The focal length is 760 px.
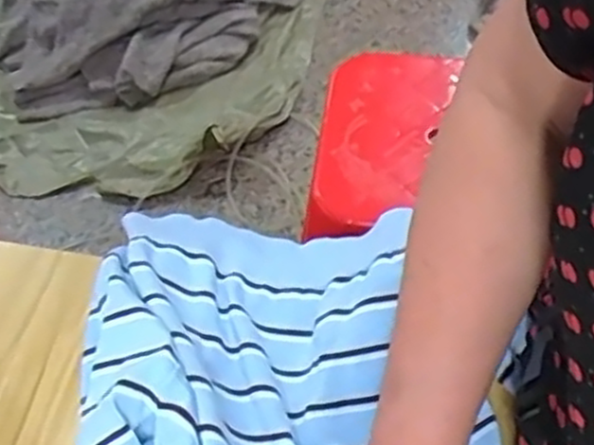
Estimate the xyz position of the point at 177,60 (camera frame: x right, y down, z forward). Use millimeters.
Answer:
(-269, -367, 1738)

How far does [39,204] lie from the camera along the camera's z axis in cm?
160.7

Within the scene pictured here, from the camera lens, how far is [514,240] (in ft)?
1.092

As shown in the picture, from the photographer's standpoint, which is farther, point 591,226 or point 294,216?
point 294,216

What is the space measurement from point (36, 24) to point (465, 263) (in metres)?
1.648

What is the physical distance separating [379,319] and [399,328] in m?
0.180

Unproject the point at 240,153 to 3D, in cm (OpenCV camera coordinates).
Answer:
(-12.0, -14.6, 163.3)

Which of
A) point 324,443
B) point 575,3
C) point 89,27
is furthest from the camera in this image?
point 89,27

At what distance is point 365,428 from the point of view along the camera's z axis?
514 mm

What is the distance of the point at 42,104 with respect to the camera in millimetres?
1740

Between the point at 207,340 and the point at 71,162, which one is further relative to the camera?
the point at 71,162

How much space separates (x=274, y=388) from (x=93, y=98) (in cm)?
133.3

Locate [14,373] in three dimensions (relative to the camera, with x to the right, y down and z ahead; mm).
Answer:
(-209, 112, 575)

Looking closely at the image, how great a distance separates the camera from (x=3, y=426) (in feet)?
1.807

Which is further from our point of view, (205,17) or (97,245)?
(205,17)

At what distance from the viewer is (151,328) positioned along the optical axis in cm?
51.8

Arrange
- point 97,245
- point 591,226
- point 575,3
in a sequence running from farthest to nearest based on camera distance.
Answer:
1. point 97,245
2. point 575,3
3. point 591,226

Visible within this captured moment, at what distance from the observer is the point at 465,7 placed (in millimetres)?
1914

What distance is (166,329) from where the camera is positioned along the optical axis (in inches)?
20.38

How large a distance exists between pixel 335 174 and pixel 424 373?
25.40 inches

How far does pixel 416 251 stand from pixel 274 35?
63.15 inches

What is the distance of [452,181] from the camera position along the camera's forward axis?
339mm

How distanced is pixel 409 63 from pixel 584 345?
864mm
